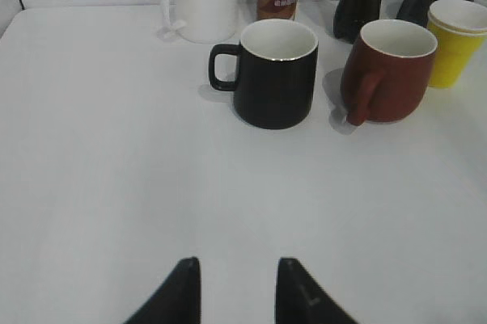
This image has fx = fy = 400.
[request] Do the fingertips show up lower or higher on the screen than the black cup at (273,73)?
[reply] lower
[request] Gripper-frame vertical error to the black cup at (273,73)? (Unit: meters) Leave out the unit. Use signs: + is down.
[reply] -0.034
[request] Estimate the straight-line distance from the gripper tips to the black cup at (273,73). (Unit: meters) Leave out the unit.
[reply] 0.303
